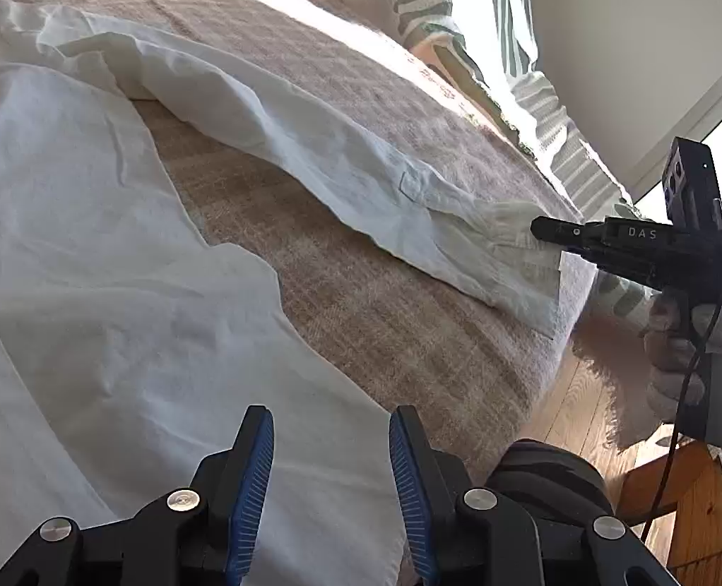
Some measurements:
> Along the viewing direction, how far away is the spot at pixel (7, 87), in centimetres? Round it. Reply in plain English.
The depth of the spot at pixel (7, 87) is 17 centimetres.
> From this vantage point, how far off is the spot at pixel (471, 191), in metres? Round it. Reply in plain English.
The distance between the lens and the spot at pixel (471, 191) is 0.39 metres.
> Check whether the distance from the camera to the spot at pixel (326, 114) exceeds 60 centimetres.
nope
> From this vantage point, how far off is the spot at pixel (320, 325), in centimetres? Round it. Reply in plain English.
The spot at pixel (320, 325) has a depth from the camera of 21 centimetres.
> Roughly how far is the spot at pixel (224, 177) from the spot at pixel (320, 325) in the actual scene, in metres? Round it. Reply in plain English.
distance from the spot at pixel (224, 177) to the spot at pixel (320, 325) is roughly 0.11 metres
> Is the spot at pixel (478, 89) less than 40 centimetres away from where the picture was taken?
nope
